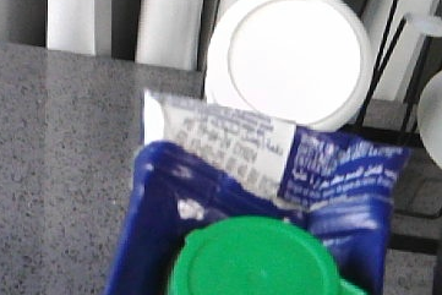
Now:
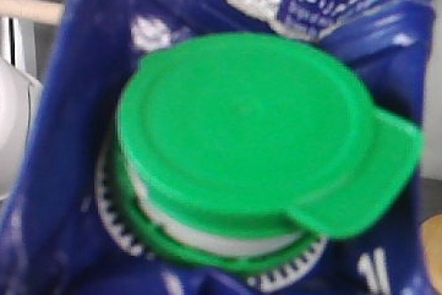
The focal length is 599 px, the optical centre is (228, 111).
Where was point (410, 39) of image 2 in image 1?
moved
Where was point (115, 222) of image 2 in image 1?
moved
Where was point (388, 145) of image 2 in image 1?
moved
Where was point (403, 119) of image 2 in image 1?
on the gripper
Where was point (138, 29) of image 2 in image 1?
moved
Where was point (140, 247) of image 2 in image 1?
moved
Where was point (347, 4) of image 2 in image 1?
moved
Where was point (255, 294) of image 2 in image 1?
moved
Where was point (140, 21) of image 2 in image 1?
moved
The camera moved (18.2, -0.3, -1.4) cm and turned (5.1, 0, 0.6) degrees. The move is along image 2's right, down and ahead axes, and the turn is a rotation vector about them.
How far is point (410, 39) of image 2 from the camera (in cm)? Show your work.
In image 1: it moved, so can't triangulate
Depth ≈ 7.2 cm
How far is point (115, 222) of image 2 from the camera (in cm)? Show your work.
In image 1: it moved, so can't triangulate
Depth ≈ 6.7 cm
